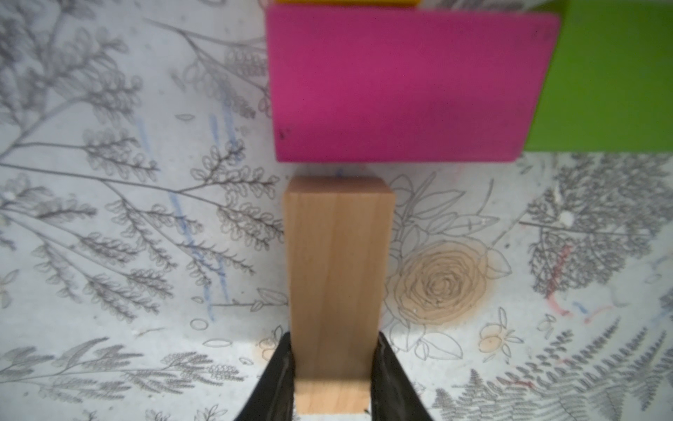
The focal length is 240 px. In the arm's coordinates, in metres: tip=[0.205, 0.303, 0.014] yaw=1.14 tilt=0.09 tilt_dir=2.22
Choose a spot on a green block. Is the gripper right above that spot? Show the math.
Green block: pixel (606, 97)
Where the gripper would land: (334, 344)
Error right in the picture ≈ 0.063 m
Error up in the picture ≈ 0.085 m
Picture right, in the arm's axes = (cos(yaw), sin(yaw)) = (cos(1.14), sin(1.14)) = (0.418, 0.909)
Picture up, in the arm's axes = (-sin(yaw), cos(yaw)) = (-0.909, 0.418)
Move = error right × picture right + error up × picture up = 0.063 × (0.418, 0.909) + 0.085 × (-0.909, 0.418) = (-0.051, 0.093) m
Goal = tip + move = (0.205, 0.303) + (-0.051, 0.093) = (0.154, 0.396) m
Distance to move = √((-0.051)² + 0.093²) = 0.106 m
Lined up (within 0.02 m)? 0.106 ≥ 0.02, so no
